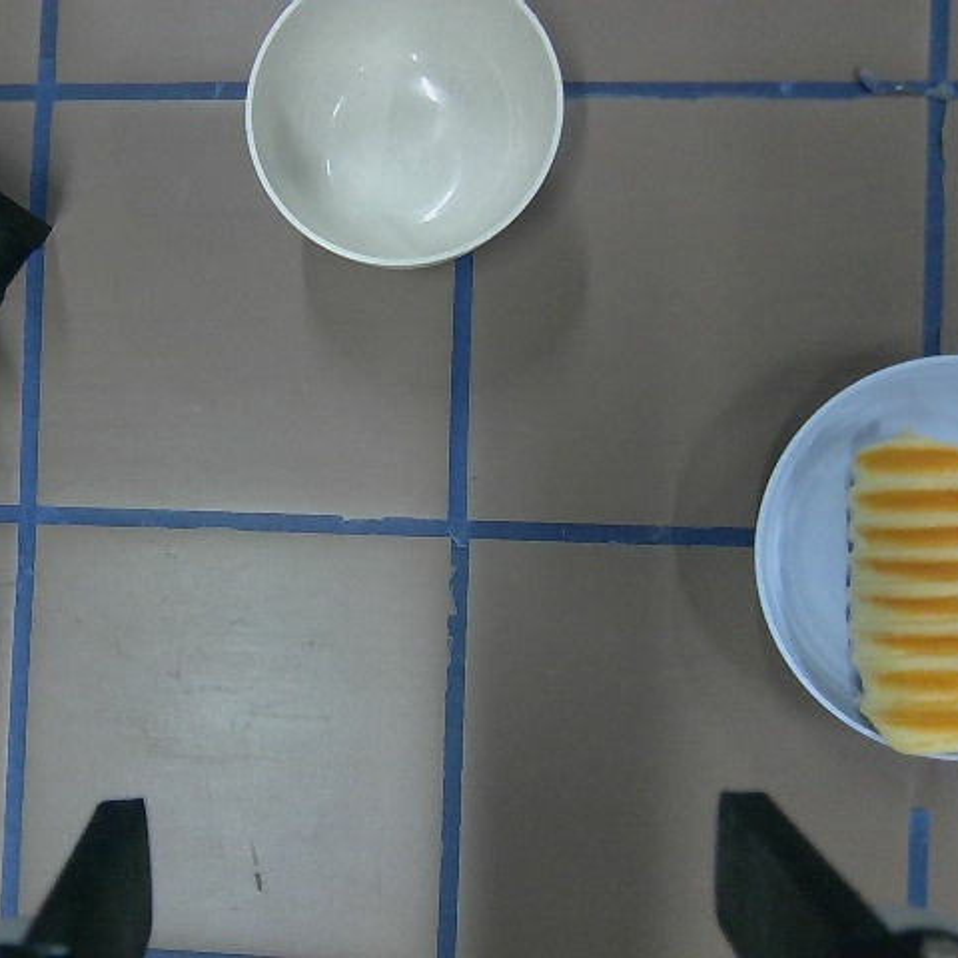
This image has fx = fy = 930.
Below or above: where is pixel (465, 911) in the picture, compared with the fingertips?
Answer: Below.
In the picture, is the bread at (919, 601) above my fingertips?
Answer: Yep.
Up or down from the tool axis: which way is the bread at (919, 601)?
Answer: Down.
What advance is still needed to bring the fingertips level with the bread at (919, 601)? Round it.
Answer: 27cm.
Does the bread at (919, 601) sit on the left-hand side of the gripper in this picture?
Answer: Nope.
